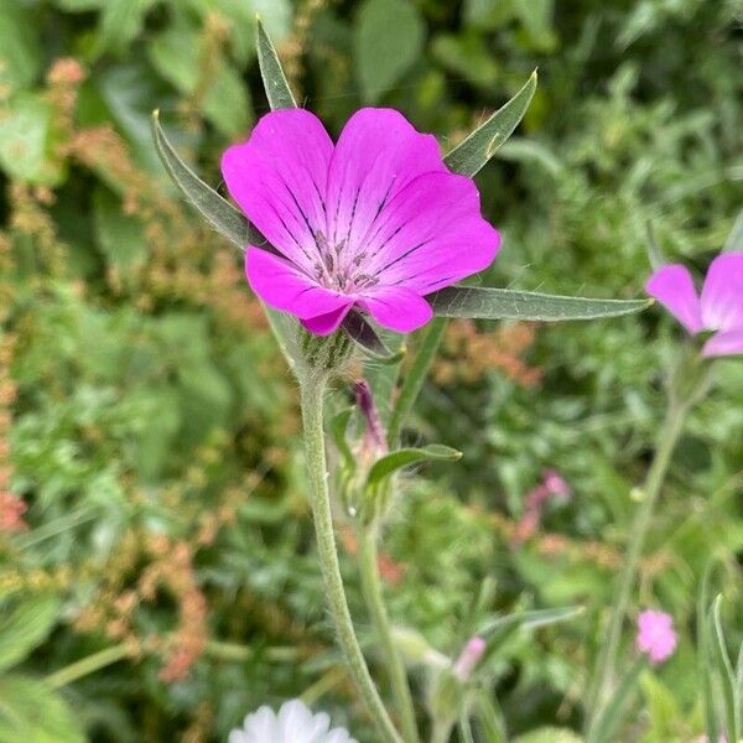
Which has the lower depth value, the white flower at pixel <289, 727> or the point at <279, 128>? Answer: The point at <279, 128>.
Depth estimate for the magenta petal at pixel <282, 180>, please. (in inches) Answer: About 8.7 in.
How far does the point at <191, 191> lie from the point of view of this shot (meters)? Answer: About 0.209 m.
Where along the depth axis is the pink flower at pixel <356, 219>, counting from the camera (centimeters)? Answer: About 23.1 cm.
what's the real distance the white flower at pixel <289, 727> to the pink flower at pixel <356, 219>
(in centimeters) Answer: About 9.0 cm.
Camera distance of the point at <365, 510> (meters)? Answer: About 0.268 m.
